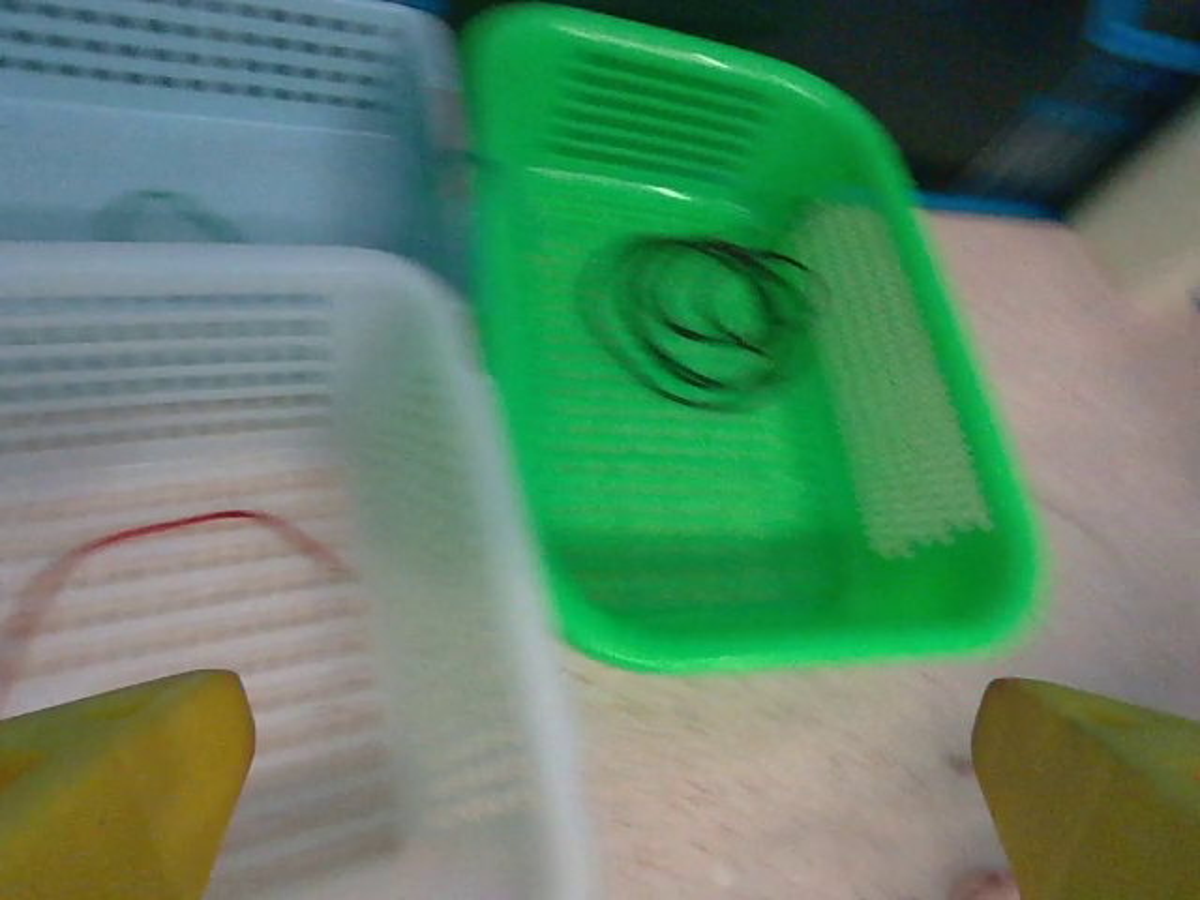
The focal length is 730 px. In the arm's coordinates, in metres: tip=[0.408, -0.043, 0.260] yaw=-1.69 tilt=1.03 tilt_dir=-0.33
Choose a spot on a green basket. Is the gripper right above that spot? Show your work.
Green basket: at (831, 520)
Where the gripper would land: (413, 817)
Offset right in the picture ≈ 0.220 m
Offset up in the picture ≈ 0.165 m
Picture right, in the arm's axes = (cos(yaw), sin(yaw)) = (cos(-1.69), sin(-1.69)) = (-0.119, -0.993)
Picture up, in the arm's axes = (-sin(yaw), cos(yaw)) = (0.993, -0.119)
Move = offset right · picture right + offset up · picture up = 0.220 · (-0.119, -0.993) + 0.165 · (0.993, -0.119) = (0.138, -0.238) m
Goal = tip + move = (0.408, -0.043) + (0.138, -0.238) = (0.546, -0.281) m
Length of the move = √(0.138² + (-0.238)²) = 0.275 m
Lined up (within 0.02 m)? 0.275 ≥ 0.02, so no
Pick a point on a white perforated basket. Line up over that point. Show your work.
White perforated basket: at (302, 385)
Where the gripper would land: (413, 817)
Offset right in the picture ≈ -0.075 m
Offset up in the picture ≈ 0.166 m
Picture right, in the arm's axes = (cos(yaw), sin(yaw)) = (cos(-1.69), sin(-1.69)) = (-0.119, -0.993)
Picture up, in the arm's axes = (-sin(yaw), cos(yaw)) = (0.993, -0.119)
Move = offset right · picture right + offset up · picture up = -0.075 · (-0.119, -0.993) + 0.166 · (0.993, -0.119) = (0.174, 0.055) m
Goal = tip + move = (0.408, -0.043) + (0.174, 0.055) = (0.582, 0.012) m
Length of the move = √(0.174² + 0.055²) = 0.182 m
Lined up to begin with (within 0.02 m)? 0.182 ≥ 0.02, so no
